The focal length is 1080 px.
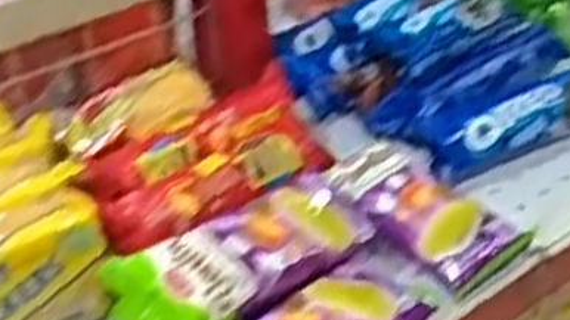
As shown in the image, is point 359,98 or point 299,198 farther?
point 359,98

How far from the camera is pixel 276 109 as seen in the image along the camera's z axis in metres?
0.745

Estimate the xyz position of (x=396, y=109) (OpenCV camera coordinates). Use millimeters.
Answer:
(78, -35, 757)

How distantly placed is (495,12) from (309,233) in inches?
10.25

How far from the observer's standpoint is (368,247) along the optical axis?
2.133 feet

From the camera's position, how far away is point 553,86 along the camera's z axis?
73.1 cm

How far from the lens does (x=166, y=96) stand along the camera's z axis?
29.93 inches

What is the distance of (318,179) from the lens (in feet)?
2.129

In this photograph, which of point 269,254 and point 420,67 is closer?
point 269,254

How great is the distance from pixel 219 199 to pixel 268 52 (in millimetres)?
191

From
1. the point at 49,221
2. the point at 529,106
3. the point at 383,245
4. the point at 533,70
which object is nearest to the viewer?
the point at 49,221

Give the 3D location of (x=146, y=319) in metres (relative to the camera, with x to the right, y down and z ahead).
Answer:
(-0.073, 0.085, 0.591)

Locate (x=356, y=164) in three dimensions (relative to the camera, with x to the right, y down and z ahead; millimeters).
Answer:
(47, 3, 706)

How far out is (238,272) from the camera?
0.585 metres

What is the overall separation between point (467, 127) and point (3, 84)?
0.306 m

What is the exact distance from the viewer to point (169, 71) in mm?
771

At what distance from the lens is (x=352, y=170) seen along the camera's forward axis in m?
0.707

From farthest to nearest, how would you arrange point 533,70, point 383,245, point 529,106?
1. point 533,70
2. point 529,106
3. point 383,245

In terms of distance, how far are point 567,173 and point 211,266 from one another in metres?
0.280

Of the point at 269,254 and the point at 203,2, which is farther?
the point at 203,2

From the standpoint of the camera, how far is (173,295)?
1.851ft

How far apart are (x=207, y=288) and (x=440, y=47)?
0.920 feet

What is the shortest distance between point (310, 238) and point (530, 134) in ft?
0.673
